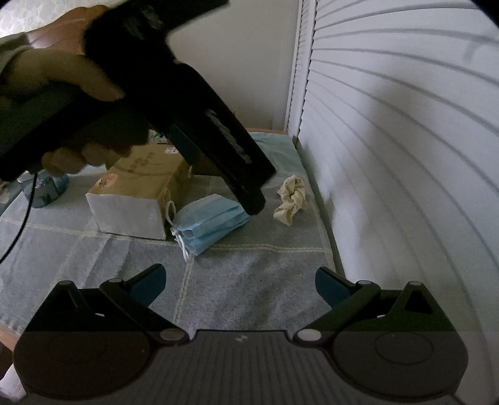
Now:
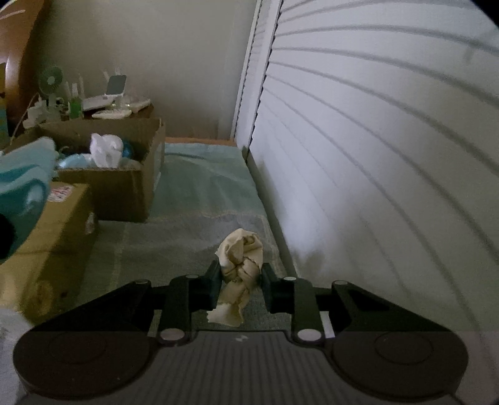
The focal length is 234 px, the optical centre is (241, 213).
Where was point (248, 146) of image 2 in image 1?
[297, 136]
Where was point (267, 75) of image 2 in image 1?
[309, 80]
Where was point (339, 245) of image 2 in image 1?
[347, 182]
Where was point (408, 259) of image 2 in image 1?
[375, 173]
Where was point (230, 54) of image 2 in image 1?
[280, 59]
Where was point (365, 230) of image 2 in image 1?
[358, 167]
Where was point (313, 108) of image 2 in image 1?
[335, 103]
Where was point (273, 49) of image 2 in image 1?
[312, 60]
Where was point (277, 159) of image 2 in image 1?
[316, 140]
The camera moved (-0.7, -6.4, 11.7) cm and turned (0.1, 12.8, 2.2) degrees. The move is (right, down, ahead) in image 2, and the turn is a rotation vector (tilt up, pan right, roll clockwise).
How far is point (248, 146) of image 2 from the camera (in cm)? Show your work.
Same point in image 1: (297, 136)
Lens distortion: small
Without the rotation = (297, 136) rotated by (-0.1, -12.8, -2.2) degrees = (241, 137)
Shift in y = 137 - 146 = -9 px, too small to triangulate
Depth by eye ≈ 44.0 cm
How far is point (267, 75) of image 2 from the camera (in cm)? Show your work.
Same point in image 1: (309, 80)
Lens distortion: too large to triangulate
Depth by eye ≈ 34.9 cm
